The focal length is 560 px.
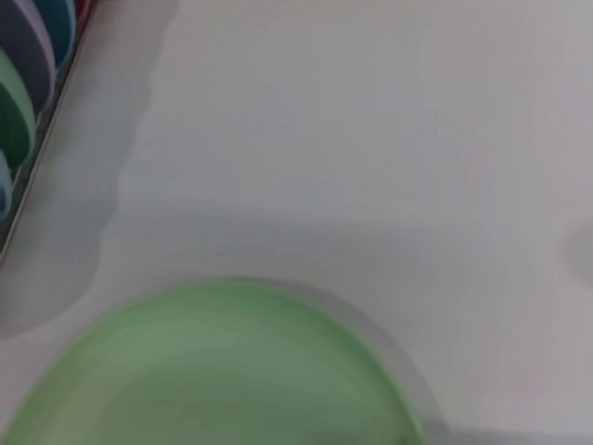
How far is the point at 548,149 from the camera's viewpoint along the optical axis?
1.013 feet

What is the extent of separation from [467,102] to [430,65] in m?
0.036

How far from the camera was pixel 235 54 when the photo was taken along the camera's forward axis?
1.258ft

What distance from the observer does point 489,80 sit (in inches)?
13.18

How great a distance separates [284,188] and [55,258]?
0.147 metres

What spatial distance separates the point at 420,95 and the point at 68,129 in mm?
235

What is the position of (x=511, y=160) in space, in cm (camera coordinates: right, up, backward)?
(11.5, 3.5, -31.0)

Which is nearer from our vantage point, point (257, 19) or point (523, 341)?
point (523, 341)

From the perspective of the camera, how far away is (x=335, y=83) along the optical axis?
356 mm

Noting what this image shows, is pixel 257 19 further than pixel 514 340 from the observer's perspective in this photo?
Yes

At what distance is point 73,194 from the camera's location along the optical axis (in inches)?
14.23

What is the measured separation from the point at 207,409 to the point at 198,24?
0.264 meters

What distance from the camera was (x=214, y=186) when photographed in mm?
342

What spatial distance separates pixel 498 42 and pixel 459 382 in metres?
0.205

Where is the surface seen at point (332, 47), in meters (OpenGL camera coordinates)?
(0.019, 0.115, -0.369)

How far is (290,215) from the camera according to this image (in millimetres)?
325

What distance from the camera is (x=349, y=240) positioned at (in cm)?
31.3

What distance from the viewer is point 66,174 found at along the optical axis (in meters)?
0.369

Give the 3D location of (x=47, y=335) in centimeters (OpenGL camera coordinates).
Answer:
(-14.8, -6.4, -32.8)

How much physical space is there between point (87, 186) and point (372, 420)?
22.6cm
